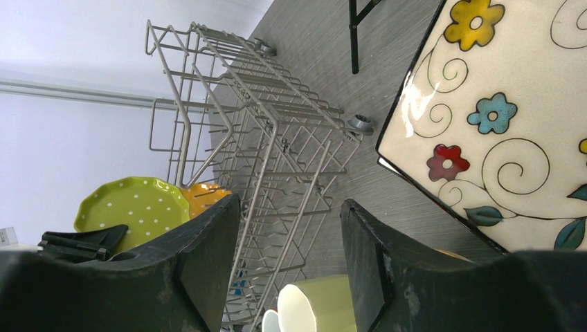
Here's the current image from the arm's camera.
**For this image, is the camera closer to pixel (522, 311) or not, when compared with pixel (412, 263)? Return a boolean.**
true

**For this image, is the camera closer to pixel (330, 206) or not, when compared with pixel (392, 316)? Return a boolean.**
false

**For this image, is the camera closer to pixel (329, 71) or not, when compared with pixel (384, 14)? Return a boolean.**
false

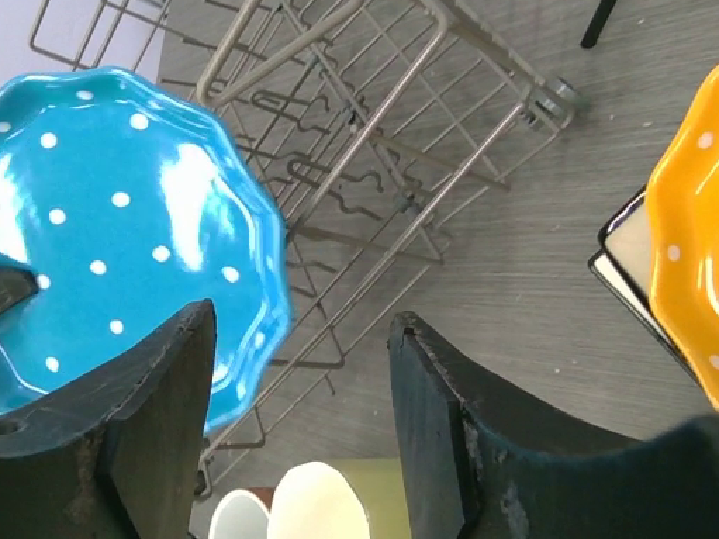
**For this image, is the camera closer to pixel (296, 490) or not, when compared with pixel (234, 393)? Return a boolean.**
false

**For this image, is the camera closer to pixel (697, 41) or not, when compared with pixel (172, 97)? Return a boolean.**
false

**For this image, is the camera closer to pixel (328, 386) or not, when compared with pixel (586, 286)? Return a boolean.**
false

